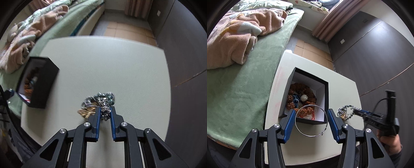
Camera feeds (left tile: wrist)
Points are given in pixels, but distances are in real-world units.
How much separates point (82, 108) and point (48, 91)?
0.110 metres

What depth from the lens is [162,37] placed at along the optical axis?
1.972 feet

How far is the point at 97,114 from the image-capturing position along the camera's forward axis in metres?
0.098

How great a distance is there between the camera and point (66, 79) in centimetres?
17.7

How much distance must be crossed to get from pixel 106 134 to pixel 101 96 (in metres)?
0.078

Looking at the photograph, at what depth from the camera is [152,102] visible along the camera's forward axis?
151mm

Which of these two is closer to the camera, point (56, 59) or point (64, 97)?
point (64, 97)

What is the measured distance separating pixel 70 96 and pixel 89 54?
0.118 m

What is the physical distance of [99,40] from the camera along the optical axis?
206 mm

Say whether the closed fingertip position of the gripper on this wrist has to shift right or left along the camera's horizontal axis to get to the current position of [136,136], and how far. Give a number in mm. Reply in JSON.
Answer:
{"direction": "right", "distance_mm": 27}

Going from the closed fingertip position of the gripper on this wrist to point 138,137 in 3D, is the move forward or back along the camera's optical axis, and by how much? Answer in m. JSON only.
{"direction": "back", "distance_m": 0.066}

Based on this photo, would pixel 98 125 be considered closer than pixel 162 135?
Yes

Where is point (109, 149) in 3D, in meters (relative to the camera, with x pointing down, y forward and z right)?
(0.126, 0.130, 0.011)

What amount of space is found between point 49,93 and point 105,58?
0.168 m

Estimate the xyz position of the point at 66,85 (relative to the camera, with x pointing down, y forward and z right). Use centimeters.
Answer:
(-0.7, 17.3, -9.1)

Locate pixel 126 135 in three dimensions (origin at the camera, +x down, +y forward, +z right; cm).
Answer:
(4.4, 6.4, 2.1)

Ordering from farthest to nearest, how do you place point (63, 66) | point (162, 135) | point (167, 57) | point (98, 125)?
point (167, 57), point (63, 66), point (162, 135), point (98, 125)

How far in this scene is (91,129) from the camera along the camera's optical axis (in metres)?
0.076

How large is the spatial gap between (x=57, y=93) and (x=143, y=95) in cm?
19.9

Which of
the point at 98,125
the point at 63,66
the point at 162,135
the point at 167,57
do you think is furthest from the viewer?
the point at 167,57

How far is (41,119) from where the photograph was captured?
0.493ft

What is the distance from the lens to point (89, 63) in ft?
0.608

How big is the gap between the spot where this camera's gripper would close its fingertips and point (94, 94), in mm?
49

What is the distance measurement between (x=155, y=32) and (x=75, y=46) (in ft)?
3.867

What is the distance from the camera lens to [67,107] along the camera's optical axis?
16.0cm

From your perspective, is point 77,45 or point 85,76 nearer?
point 85,76

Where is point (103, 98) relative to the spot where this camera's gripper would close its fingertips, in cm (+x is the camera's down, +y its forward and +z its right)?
(-2.0, 1.3, -0.4)
